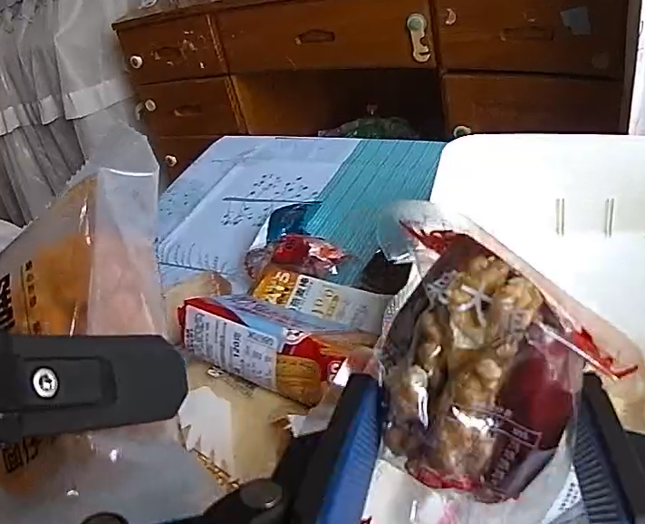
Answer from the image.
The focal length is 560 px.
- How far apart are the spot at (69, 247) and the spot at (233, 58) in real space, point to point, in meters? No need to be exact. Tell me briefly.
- A string stretched from the spot at (69, 247) to the spot at (233, 58) would measure 1.11 meters.
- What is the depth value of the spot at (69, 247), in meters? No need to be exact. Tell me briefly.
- In this image, the depth of the spot at (69, 247) is roughly 0.15 meters.
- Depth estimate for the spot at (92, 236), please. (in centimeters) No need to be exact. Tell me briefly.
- Along the camera's viewing axis, the spot at (92, 236) is 15 centimeters out.
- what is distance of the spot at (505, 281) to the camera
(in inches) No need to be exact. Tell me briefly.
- Relative to the camera, the spot at (505, 281) sits at a depth of 4 inches.
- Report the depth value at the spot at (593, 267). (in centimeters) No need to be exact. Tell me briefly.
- The camera sees the spot at (593, 267) at a depth of 37 centimeters.
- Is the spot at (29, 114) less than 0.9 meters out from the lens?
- nope
